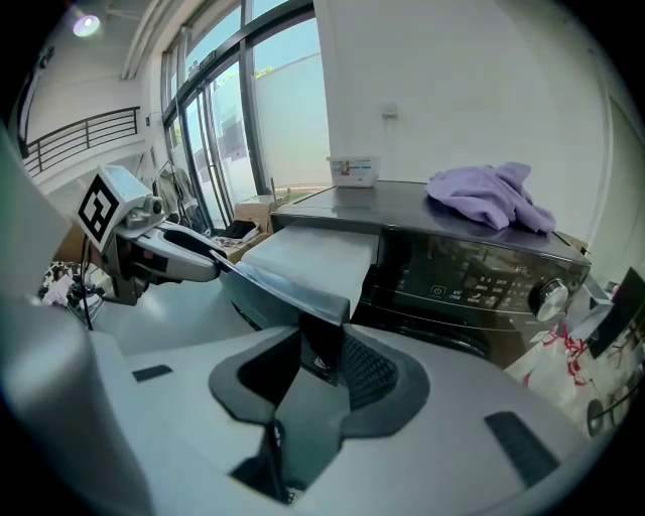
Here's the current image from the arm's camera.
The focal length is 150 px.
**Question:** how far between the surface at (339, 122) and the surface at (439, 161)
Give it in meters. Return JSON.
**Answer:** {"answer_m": 0.63}

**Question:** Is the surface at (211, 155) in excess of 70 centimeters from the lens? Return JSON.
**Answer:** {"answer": true}

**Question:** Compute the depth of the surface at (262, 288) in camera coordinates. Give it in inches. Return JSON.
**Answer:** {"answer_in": 5}

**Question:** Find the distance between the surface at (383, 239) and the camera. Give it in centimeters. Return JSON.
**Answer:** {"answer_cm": 18}

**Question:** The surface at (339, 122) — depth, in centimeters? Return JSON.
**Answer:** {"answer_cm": 76}

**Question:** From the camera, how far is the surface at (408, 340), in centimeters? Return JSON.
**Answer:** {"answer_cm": 7}

